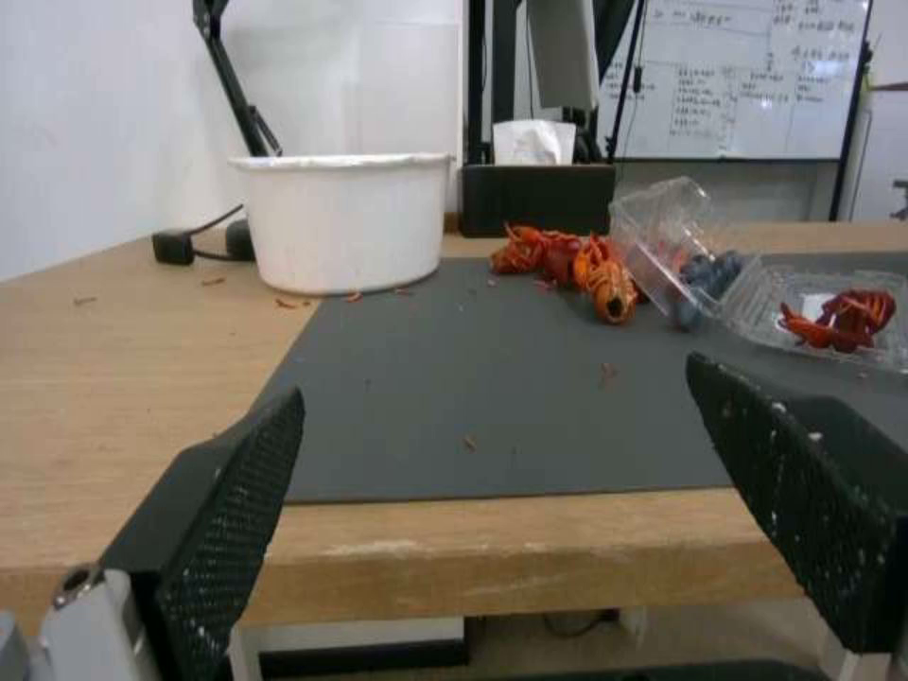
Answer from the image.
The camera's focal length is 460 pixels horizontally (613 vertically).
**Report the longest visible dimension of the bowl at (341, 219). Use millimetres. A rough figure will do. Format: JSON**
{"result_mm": 181}

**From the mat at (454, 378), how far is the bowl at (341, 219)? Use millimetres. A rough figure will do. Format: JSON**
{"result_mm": 178}

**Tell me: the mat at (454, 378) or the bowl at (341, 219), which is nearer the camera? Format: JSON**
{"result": "mat"}

